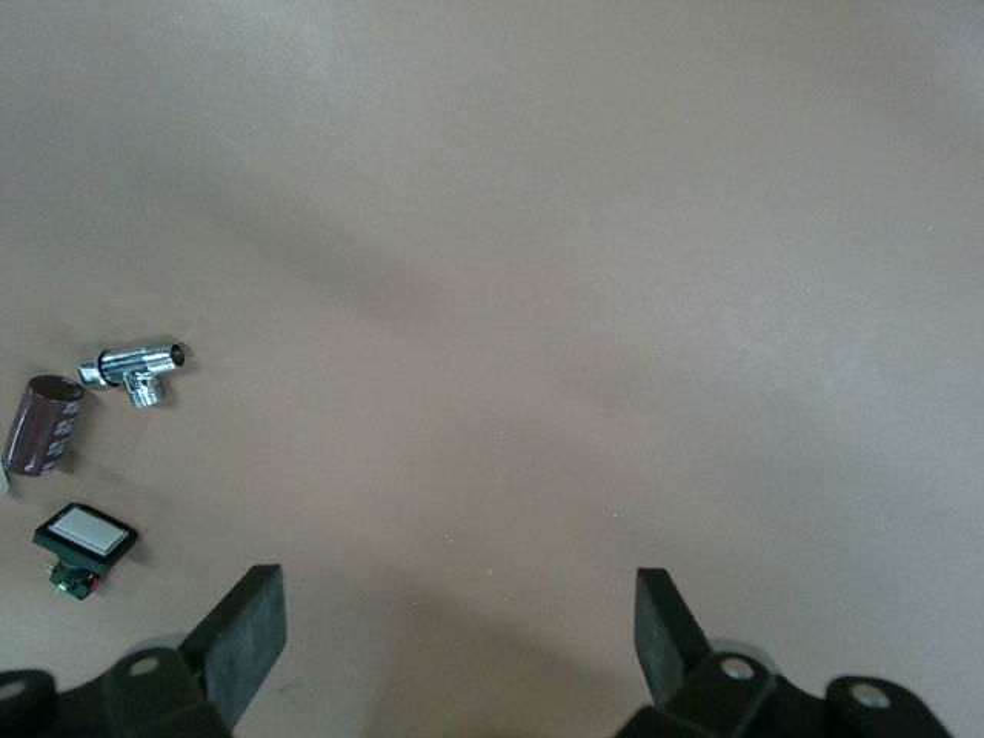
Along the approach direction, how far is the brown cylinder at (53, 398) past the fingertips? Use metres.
Roughly 0.205 metres ahead of the tips.
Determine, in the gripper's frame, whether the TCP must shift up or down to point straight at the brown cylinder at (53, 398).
It's up in the gripper's frame.
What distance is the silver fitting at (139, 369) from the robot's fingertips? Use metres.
0.298 metres in a straight line.
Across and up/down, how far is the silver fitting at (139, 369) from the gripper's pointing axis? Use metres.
It's 0.211 metres to the left and 0.048 metres up.
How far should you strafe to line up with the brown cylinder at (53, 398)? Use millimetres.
It's 265 millimetres to the left.
